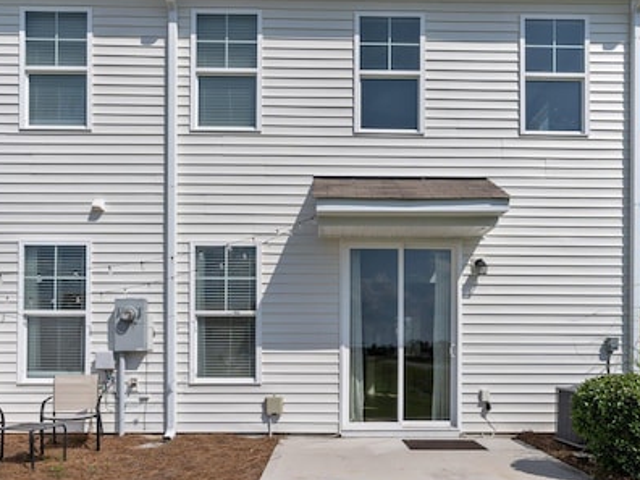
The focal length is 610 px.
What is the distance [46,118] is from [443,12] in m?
5.09

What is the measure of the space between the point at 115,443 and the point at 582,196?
248 inches

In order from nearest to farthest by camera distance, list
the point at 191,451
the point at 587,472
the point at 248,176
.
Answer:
the point at 587,472
the point at 191,451
the point at 248,176

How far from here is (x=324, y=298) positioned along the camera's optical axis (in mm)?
7393

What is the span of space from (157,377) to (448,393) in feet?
11.6

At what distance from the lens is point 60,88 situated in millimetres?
7740

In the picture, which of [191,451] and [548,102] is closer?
[191,451]

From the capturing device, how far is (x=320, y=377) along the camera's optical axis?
24.1 ft

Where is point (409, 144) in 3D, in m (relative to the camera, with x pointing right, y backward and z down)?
(1.12, -7.66, -1.18)

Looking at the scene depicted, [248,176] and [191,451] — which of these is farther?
[248,176]

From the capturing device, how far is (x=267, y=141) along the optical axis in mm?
7619

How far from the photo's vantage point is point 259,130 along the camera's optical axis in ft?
25.0

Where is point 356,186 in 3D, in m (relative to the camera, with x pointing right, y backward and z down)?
(0.43, -7.15, -0.61)

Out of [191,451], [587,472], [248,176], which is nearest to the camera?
[587,472]

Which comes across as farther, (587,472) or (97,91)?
(97,91)

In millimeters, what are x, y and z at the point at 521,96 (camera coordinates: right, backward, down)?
(2518, -7670, -1790)

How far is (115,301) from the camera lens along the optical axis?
7.36m

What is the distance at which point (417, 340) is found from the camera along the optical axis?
24.2 feet

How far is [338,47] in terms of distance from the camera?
25.3ft

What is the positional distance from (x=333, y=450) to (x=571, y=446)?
8.52 feet

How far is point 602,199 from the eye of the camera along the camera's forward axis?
299 inches

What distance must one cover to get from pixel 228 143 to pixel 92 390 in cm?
328

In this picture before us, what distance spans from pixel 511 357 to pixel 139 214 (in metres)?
4.89
